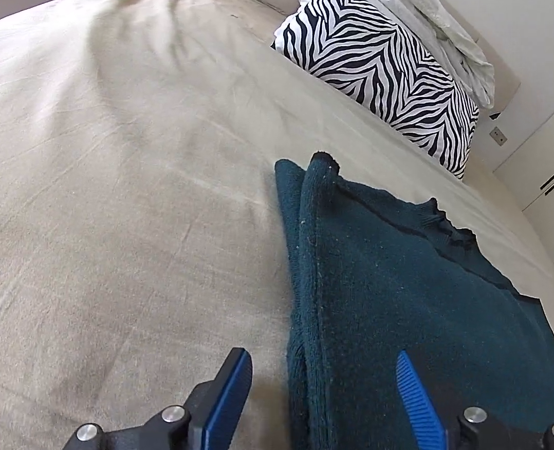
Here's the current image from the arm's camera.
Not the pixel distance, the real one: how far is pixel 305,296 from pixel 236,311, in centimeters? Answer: 3.5 cm.
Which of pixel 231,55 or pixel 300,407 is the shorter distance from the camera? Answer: Pixel 300,407.
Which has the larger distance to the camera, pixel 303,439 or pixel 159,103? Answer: Pixel 159,103.
